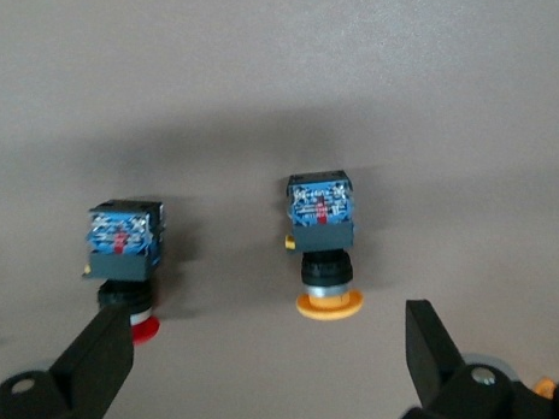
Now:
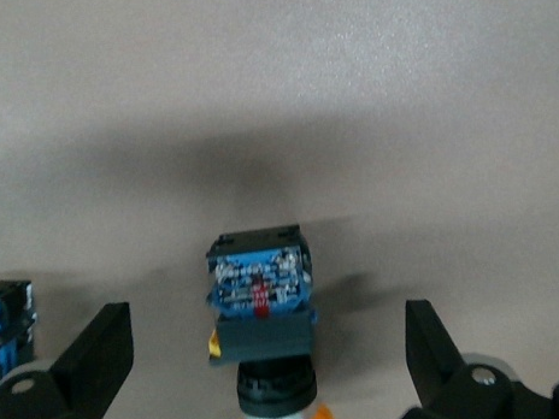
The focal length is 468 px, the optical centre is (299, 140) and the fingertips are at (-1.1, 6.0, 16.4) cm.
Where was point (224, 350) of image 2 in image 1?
[297, 245]
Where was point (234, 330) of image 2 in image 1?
[303, 232]
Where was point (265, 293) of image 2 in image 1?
[325, 208]
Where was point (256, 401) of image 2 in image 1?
[315, 276]
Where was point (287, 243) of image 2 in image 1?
[339, 178]
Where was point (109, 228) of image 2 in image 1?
[214, 169]
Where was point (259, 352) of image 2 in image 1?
[318, 246]
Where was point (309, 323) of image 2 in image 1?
[351, 229]
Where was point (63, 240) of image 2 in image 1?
[183, 176]
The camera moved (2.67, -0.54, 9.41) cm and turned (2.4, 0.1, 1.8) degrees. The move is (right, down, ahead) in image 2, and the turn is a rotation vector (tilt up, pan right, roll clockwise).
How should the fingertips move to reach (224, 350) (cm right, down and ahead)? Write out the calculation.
Match in image 1: (297, 245)
Lens distortion: small
Without the rotation = (297, 245) rotated by (-2.4, -0.1, -1.8) degrees = (300, 266)
Shift in y = 266 - 350 = -84 px
Pixels from centre = 266 - 140 = 126 px
Depth = (focal length × move down - pixels from centre × move ahead) / shift = (468 × (-0.54) - 126 × 9.41) / (-84) = (-252.72 - 1185.66) / (-84) = -1438.38 / (-84) = 17.1 cm
Right of the camera = (x - centre x) × depth / focal length = (224 - 299) × 17.1 / 468 = -2.7 cm
Down from the camera = (y - centre y) × depth / focal length = (350 - 140) × 17.1 / 468 = 7.7 cm
Offset = (right, down, depth) - fingertips = (-2.7, 7.7, 17.1) - (-1.1, 6.0, 16.4) = (-1.6, 1.7, 0.7) cm
Between the fingers? no
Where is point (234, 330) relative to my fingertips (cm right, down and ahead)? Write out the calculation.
Match in image 1: (303, 232)
Lens distortion: small
Without the rotation = (303, 232) rotated by (-2.4, -0.1, -1.8) degrees = (305, 252)
Shift in y = 252 - 330 = -78 px
Pixels from centre = 252 - 140 = 112 px
Depth = (focal length × move down - pixels from centre × move ahead) / shift = (468 × (-0.54) - 112 × 9.41) / (-78) = (-252.72 - 1053.92) / (-78) = -1306.64 / (-78) = 16.8 cm
Right of the camera = (x - centre x) × depth / focal length = (234 - 299) × 16.8 / 468 = -2.3 cm
Down from the camera = (y - centre y) × depth / focal length = (330 - 140) × 16.8 / 468 = 6.8 cm
Offset = (right, down, depth) - fingertips = (-2.3, 6.8, 16.8) - (-1.1, 6.0, 16.4) = (-1.2, 0.8, 0.4) cm
Between the fingers? yes
